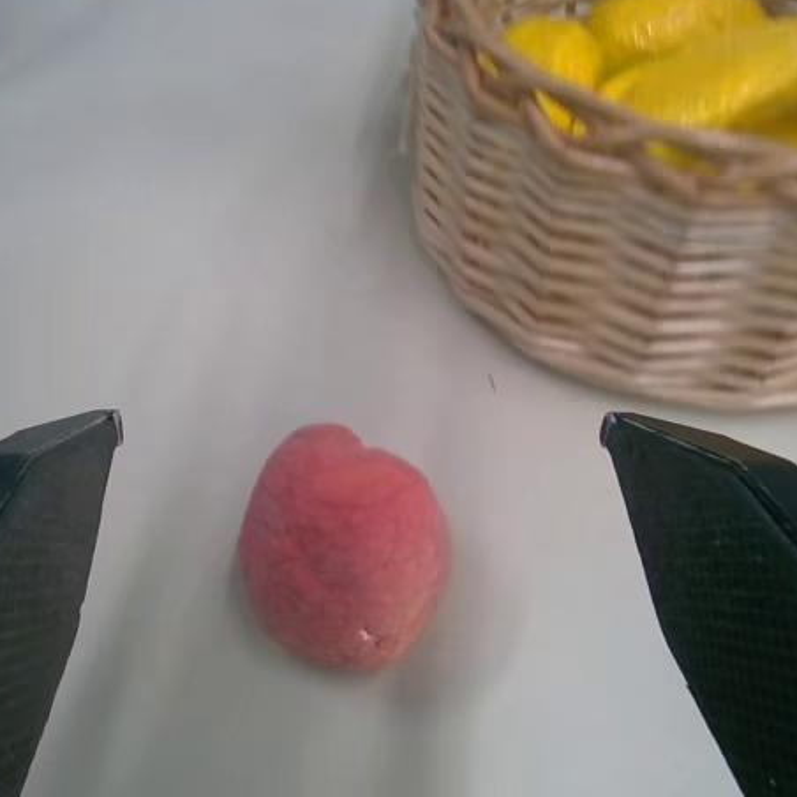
<question>Teleop here, how wide is the peach at column 342, row 543 so I can set the jaws? (Unit: cm) Round it.</question>
<answer>5</answer>
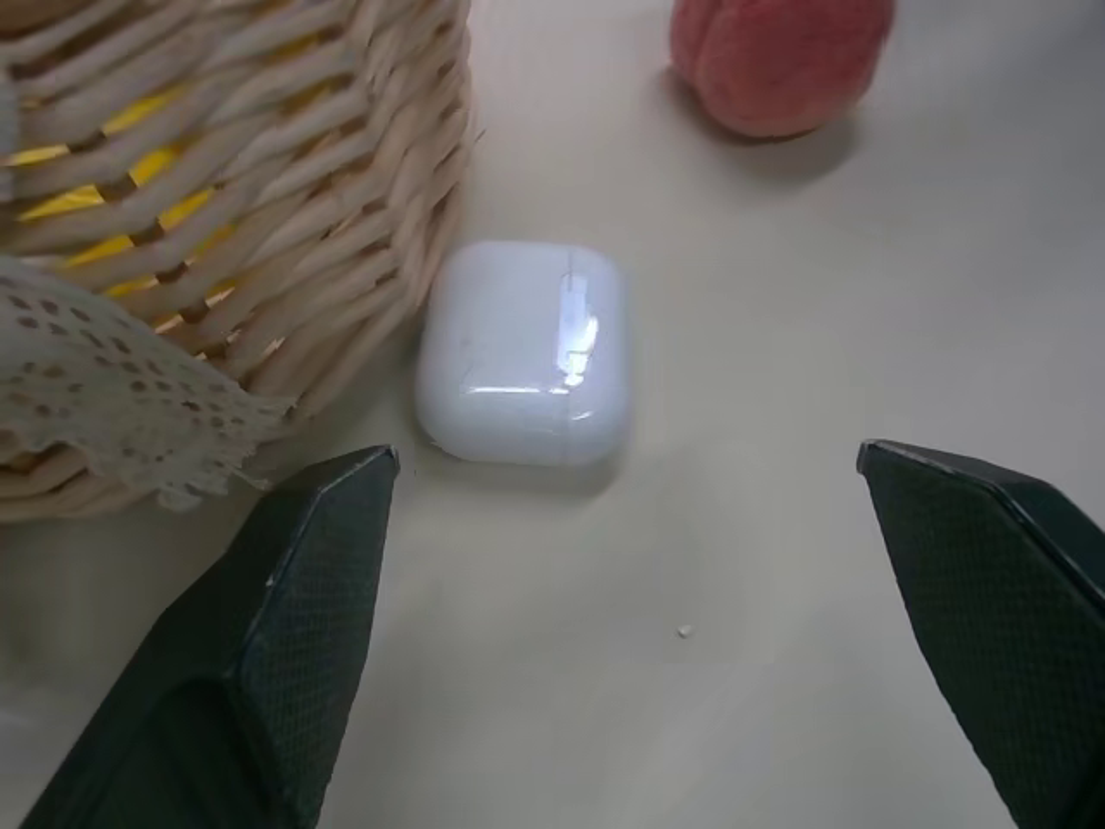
<question>Teleop here, how wide is the earbud case at column 524, row 354 so I can set the jaws? (Unit: cm) Round it.</question>
<answer>5</answer>
